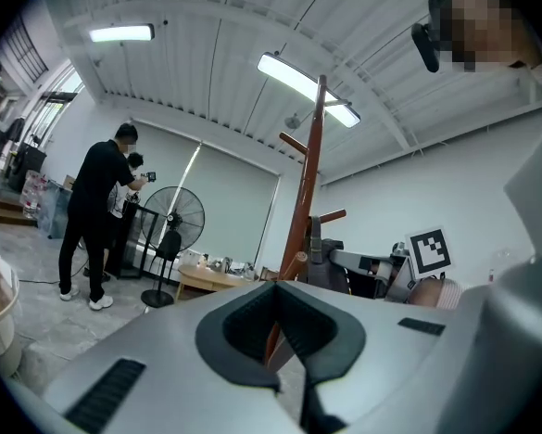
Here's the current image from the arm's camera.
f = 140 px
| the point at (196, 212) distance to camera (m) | 1.56 |
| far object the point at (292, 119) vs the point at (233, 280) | point at (233, 280) |
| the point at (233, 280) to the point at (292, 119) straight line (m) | 2.32 |
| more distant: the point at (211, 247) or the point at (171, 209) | point at (211, 247) |
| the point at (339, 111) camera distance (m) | 1.16 |
